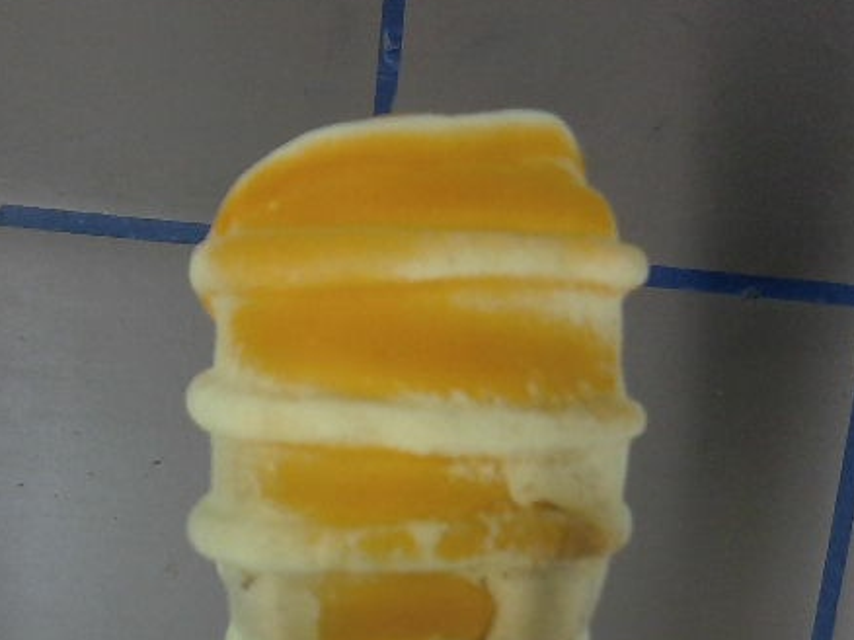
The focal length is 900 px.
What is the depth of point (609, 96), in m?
0.41
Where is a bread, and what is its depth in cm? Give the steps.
Location: (414, 457)
Endpoints: (210, 460), (625, 466)
Size in the image = √((625 − 210)² + (466 − 460)²) = 415 px
True size ≈ 6.9 cm
Depth = focal length × true size / size in the image = 900 × 6.9 / 415 = 15.0 cm
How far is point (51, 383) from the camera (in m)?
0.43
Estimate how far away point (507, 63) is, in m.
0.41
